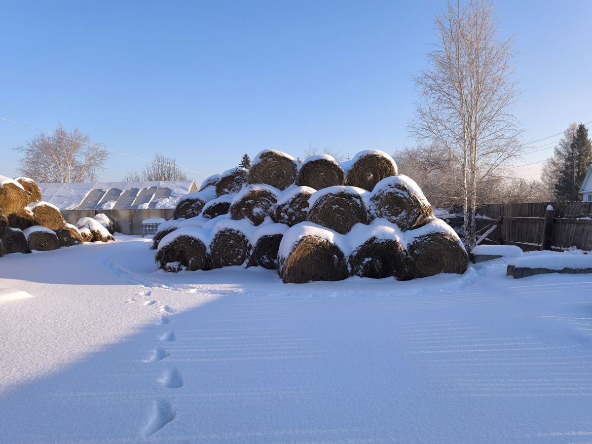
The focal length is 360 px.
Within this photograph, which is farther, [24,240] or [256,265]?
[24,240]

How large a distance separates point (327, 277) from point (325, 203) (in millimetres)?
1549

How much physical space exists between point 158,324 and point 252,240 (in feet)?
14.3

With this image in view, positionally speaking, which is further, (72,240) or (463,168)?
(72,240)

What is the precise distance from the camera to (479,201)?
43.0 ft

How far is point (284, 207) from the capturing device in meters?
8.49

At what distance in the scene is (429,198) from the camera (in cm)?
1487

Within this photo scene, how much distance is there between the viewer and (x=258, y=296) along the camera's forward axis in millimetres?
5971

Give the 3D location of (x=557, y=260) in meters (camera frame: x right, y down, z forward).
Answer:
(4.76, 0.70, 6.54)

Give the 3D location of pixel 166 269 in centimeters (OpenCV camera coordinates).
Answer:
(-300, 110, 838)

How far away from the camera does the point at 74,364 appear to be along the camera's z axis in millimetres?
3182

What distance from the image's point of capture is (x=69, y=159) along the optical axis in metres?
38.7

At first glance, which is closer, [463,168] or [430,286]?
[430,286]

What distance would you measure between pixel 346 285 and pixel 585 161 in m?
43.7

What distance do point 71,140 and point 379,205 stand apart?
40.4 meters

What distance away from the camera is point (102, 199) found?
26.3m

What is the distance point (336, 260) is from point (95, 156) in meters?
41.7

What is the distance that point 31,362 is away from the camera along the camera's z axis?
321 cm

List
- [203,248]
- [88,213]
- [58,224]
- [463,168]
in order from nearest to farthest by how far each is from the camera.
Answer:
[203,248], [463,168], [58,224], [88,213]

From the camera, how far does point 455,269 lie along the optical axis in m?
7.31

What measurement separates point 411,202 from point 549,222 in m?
5.18

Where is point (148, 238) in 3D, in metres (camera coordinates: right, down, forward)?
(-8.67, 0.98, 21.22)

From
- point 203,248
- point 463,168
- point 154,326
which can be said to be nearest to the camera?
point 154,326
